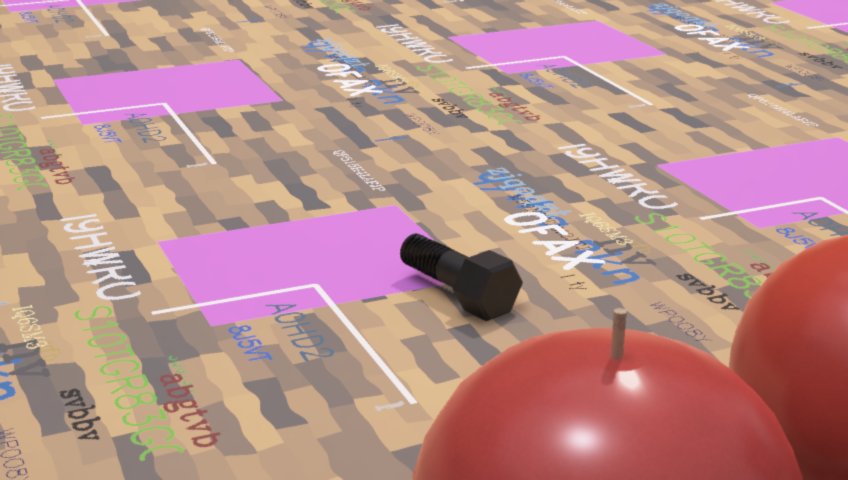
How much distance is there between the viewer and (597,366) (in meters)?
0.275

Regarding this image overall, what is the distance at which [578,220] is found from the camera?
53.5 cm

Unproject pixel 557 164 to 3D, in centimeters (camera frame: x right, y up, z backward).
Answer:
(5.6, 3.2, -59.0)

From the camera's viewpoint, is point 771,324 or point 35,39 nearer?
point 771,324

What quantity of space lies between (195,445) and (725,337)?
0.564ft

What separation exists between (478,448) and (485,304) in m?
0.184

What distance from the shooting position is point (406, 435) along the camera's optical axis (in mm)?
393

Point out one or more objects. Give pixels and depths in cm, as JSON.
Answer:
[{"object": "bolt", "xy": [469, 278], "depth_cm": 45.4}]

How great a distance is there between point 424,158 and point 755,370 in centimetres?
27.7

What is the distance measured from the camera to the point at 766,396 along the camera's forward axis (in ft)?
1.095

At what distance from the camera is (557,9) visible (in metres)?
0.825

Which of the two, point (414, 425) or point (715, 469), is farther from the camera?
point (414, 425)

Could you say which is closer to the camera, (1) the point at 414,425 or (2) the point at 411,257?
(1) the point at 414,425

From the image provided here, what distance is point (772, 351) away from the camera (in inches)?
13.12

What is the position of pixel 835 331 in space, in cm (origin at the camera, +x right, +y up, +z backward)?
(9.4, -2.1, -32.3)

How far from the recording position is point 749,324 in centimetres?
34.6

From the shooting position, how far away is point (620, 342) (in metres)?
0.276

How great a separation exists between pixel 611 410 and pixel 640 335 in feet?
0.101
